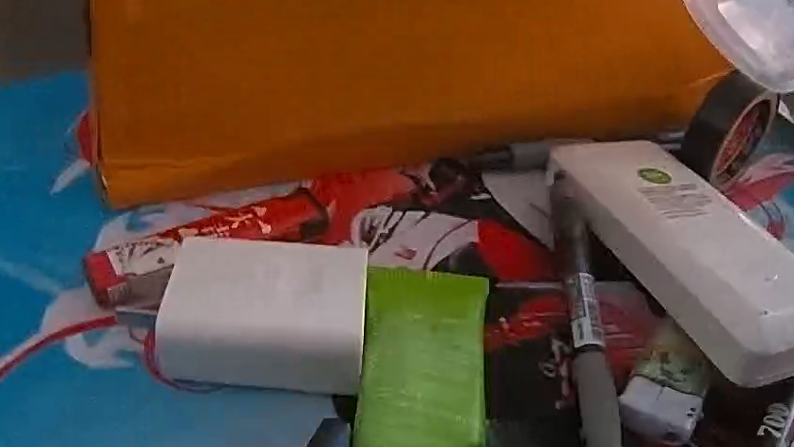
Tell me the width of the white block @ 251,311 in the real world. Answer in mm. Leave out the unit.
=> 53
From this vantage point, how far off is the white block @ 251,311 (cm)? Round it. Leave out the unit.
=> 17
